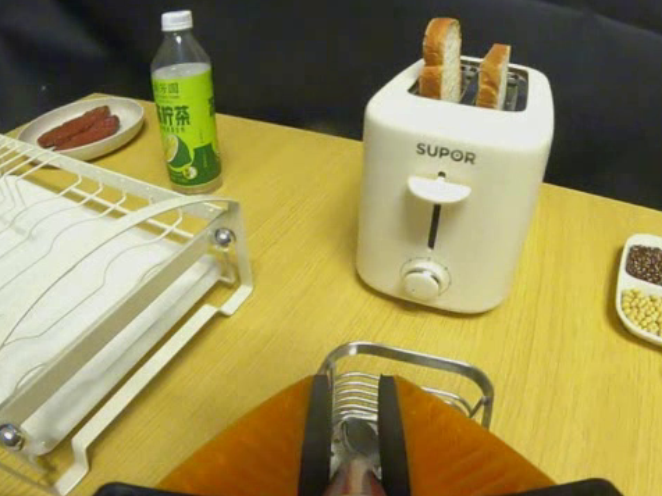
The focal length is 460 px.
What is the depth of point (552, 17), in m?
0.496
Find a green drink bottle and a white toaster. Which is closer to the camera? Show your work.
Green drink bottle: at (178, 64), depth ≈ 37.1 cm
White toaster: at (451, 152), depth ≈ 25.2 cm
Comparison: 25.2 < 37.1
Closer to the camera: white toaster
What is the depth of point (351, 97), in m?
0.634
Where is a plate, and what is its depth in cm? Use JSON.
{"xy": [123, 106], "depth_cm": 61.6}
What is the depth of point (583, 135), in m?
0.573
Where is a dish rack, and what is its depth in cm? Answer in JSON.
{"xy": [36, 263], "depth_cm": 32.8}
